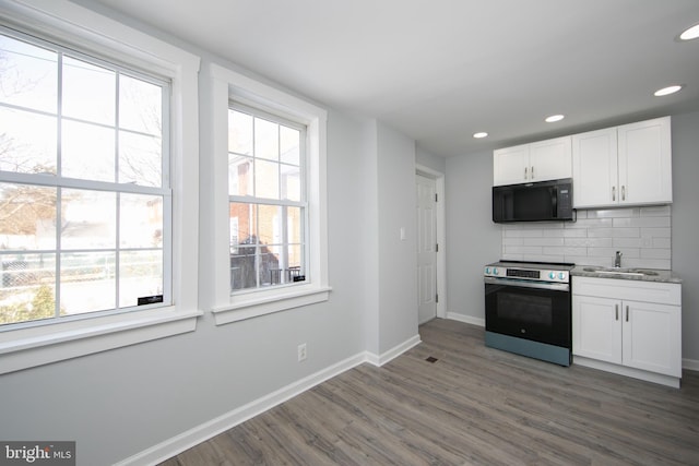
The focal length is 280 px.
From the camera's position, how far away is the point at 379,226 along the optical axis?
287 centimetres

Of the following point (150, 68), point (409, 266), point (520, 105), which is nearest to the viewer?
point (150, 68)

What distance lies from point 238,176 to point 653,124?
3.76 m

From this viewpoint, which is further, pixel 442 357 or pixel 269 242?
pixel 442 357

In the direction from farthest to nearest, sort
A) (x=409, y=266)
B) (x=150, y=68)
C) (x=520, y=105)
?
1. (x=409, y=266)
2. (x=520, y=105)
3. (x=150, y=68)

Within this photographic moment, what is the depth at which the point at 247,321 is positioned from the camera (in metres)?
2.03

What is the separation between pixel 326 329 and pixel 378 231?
107cm

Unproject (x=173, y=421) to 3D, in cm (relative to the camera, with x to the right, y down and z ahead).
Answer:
(-106, 113, 167)

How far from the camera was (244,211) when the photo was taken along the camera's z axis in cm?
217

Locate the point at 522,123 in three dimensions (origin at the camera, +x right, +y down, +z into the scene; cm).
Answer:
(187, -118, 300)

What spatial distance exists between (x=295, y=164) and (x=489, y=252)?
2976 mm

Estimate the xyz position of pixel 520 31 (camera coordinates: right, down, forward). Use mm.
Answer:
(1009, -1192, 1645)

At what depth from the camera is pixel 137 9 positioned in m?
1.50

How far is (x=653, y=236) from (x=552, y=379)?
72.6 inches

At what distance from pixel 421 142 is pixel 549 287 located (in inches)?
86.4

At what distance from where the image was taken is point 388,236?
2.99 metres

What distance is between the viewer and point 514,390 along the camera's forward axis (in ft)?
7.77

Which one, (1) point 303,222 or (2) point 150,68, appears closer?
(2) point 150,68

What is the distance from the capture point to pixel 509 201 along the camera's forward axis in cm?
344

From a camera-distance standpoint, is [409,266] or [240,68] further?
[409,266]

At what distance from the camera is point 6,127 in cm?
131

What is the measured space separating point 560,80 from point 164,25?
2.77 meters

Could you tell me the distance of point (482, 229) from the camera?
157 inches
